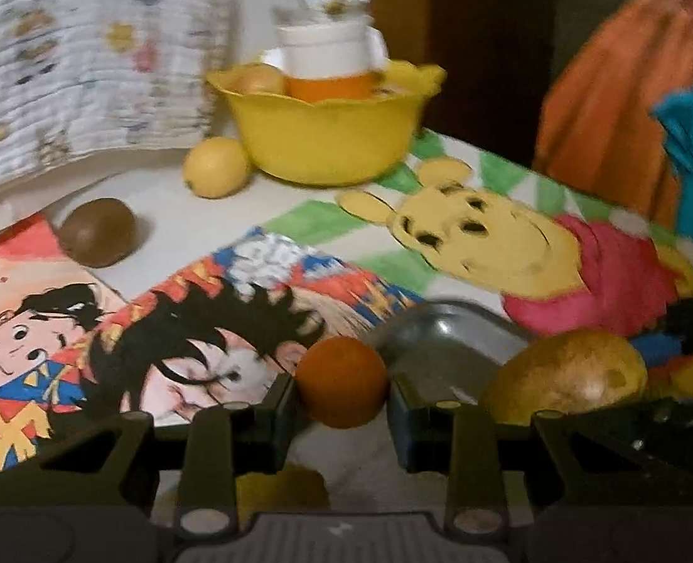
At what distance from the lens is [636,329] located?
286 mm

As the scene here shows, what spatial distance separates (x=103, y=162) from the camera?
1.221 ft

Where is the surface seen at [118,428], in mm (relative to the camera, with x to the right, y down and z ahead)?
(-50, 33, 91)

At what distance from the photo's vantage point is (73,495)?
5.9cm

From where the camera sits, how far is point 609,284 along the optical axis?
12.84 inches

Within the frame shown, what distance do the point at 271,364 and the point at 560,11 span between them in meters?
0.603

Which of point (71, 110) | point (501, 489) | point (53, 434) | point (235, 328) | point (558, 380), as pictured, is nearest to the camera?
point (501, 489)

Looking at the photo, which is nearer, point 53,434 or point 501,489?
point 501,489

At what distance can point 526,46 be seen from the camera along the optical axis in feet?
1.902

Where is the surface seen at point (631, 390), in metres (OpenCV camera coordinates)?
(0.108, 0.041, 0.149)

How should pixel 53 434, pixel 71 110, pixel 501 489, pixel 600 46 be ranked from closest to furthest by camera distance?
pixel 501 489 < pixel 53 434 < pixel 71 110 < pixel 600 46

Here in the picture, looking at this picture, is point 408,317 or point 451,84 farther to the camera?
point 451,84

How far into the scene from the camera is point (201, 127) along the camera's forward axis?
0.429 m

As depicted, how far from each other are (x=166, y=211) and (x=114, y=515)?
37.7 cm

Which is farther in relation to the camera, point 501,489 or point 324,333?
point 324,333

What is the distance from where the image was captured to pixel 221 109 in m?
0.449

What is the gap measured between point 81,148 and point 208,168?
115 millimetres

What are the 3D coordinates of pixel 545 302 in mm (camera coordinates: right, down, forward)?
(140, 15, 305)

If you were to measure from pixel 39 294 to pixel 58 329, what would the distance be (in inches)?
2.08

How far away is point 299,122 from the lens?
0.358m

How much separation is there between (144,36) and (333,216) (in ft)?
0.751

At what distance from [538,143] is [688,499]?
0.699 meters

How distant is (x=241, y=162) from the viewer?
40.4 centimetres
